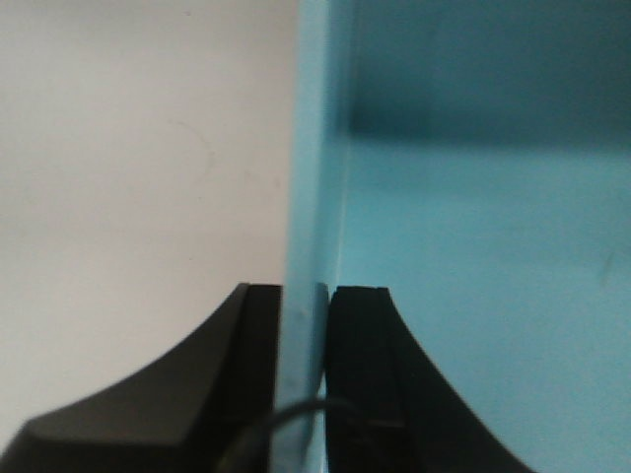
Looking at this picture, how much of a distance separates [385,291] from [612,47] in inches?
5.81

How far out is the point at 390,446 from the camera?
66mm

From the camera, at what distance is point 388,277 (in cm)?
20.4

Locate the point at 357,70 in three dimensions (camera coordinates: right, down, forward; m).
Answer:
(0.022, -0.060, 0.204)

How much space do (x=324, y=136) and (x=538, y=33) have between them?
0.104 metres

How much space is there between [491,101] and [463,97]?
11 millimetres

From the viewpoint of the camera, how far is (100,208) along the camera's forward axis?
270 millimetres

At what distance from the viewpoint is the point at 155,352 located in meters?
0.282

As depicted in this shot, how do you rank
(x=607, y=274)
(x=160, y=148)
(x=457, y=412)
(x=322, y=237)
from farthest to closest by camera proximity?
(x=160, y=148) > (x=607, y=274) > (x=322, y=237) > (x=457, y=412)

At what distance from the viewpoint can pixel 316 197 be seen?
0.480 feet

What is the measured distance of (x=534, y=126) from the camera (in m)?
0.191

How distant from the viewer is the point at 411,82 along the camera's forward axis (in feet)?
0.655

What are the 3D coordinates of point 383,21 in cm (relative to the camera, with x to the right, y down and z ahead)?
(3.3, -8.0, 20.2)

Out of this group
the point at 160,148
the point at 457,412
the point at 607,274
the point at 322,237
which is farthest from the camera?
the point at 160,148

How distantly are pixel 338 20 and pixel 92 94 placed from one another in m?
0.151

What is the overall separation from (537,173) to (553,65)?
0.138 feet

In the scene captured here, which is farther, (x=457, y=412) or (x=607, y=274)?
(x=607, y=274)

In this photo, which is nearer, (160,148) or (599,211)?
(599,211)

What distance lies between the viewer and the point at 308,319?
0.081m

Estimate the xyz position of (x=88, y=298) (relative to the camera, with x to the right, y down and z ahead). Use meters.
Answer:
(-0.121, 0.047, 0.274)

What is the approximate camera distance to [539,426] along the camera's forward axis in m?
0.199

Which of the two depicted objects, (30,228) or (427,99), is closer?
(427,99)

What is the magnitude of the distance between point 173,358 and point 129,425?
22 mm
